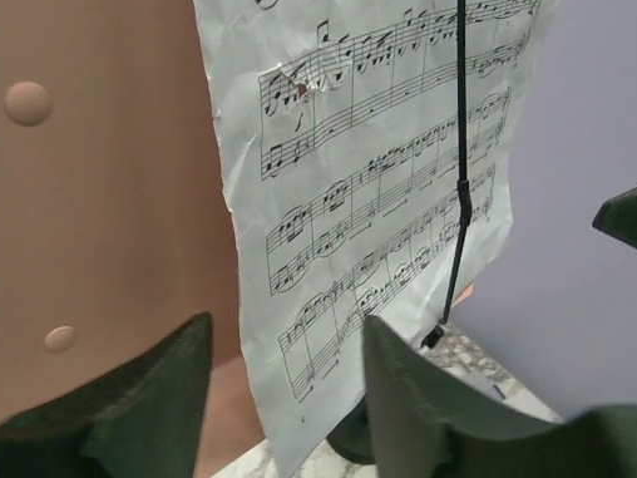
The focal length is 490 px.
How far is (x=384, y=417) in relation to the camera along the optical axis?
0.344 feet

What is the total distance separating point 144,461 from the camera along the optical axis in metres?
0.084

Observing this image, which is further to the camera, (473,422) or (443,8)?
(443,8)

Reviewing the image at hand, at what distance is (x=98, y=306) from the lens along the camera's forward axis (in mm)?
134

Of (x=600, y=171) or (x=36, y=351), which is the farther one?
(x=600, y=171)

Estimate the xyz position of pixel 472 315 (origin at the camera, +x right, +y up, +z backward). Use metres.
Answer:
(0.277, -0.139, -0.888)

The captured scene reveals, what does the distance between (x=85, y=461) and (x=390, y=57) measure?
150 mm

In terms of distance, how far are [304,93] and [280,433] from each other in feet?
0.389

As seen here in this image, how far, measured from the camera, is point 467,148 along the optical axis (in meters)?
0.242

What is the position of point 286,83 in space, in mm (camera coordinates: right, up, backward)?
(-9, 43, -137)

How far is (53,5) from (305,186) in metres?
0.087

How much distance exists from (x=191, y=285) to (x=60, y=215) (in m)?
0.050

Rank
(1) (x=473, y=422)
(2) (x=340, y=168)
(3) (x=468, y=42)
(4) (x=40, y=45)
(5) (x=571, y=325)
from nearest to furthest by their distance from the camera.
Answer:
1. (1) (x=473, y=422)
2. (4) (x=40, y=45)
3. (2) (x=340, y=168)
4. (3) (x=468, y=42)
5. (5) (x=571, y=325)

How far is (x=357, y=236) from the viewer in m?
0.200

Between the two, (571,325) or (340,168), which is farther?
(571,325)

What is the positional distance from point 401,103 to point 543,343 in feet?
2.413

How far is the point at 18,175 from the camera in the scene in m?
0.103

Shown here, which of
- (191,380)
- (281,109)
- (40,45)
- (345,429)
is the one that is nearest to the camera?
(40,45)

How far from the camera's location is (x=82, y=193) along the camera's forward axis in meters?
0.115

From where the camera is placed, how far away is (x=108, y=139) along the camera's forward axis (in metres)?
0.114

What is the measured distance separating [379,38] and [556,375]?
79.2cm

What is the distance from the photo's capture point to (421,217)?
9.35 inches

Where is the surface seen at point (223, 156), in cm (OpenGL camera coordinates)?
(-2.5, 2.2, -13.2)
